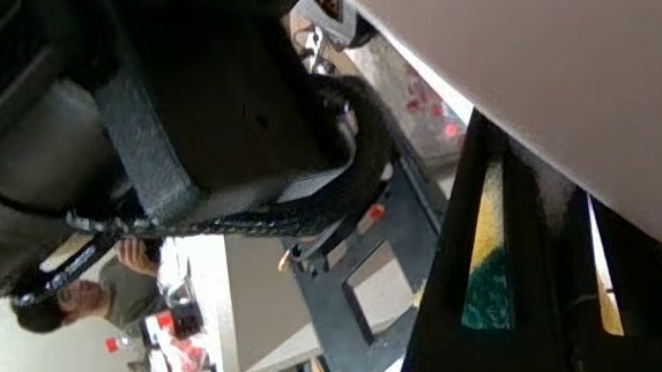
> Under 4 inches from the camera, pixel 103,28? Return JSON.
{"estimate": false}
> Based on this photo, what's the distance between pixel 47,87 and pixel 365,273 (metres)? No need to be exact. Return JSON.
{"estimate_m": 0.41}
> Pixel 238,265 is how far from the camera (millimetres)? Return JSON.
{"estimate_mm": 1627}
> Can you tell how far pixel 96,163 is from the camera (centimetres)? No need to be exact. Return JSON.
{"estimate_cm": 19}
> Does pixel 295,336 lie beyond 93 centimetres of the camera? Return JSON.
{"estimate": true}
